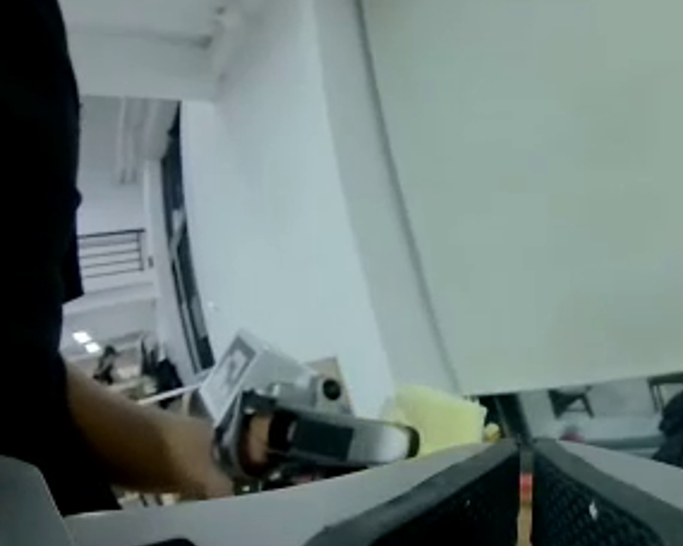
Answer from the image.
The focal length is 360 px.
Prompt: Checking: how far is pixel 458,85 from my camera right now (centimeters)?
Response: I'd say 96.5 cm.

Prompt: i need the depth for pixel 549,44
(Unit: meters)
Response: 0.702 m, roughly.

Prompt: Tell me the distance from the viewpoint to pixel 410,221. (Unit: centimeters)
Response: About 120.0 cm.

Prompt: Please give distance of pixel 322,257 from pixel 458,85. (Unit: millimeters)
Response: They're about 720 mm apart.

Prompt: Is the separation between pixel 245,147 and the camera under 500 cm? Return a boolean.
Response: True

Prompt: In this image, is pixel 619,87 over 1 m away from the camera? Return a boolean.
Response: False

